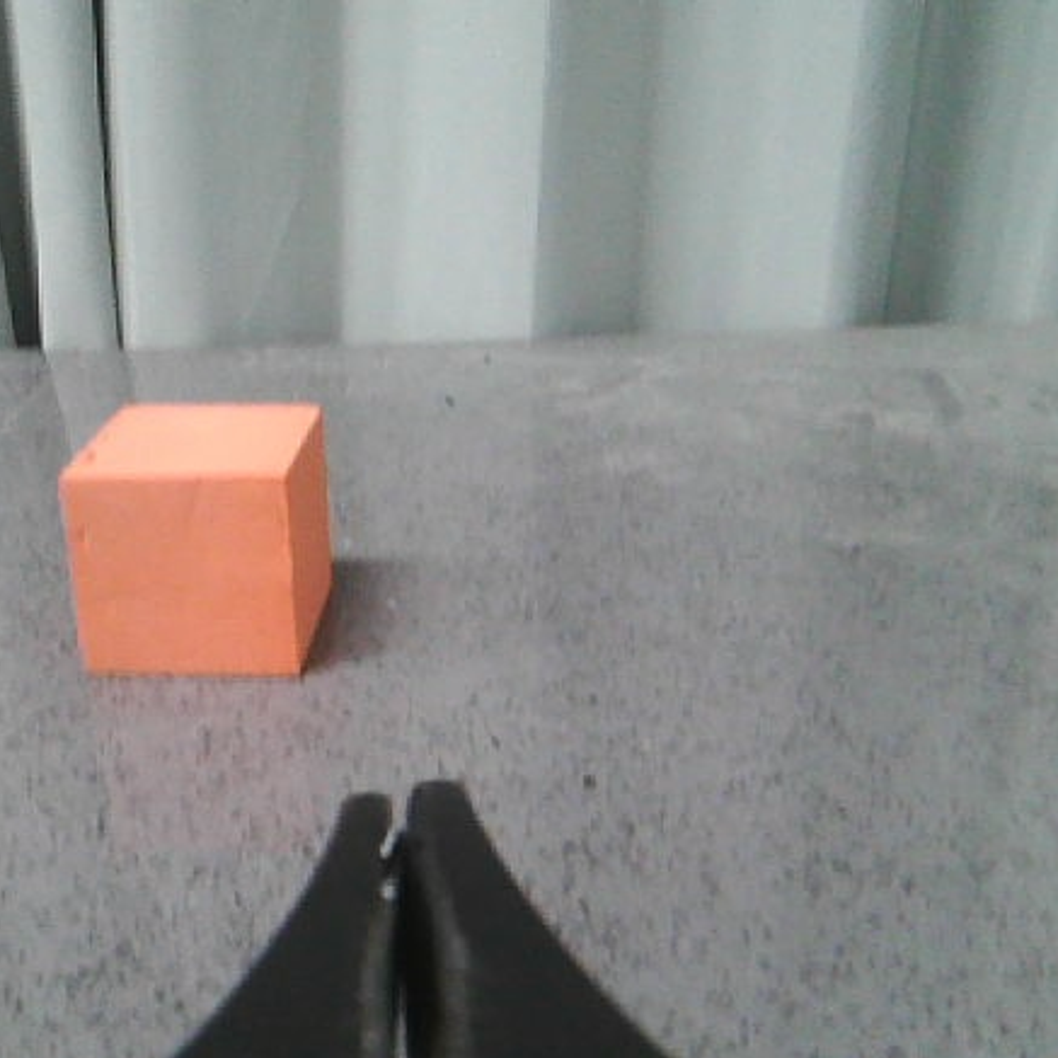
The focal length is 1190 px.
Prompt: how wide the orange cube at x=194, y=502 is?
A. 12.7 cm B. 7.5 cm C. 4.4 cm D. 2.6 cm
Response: B. 7.5 cm

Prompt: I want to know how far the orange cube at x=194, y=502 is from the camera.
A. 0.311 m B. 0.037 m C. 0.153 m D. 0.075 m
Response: A. 0.311 m

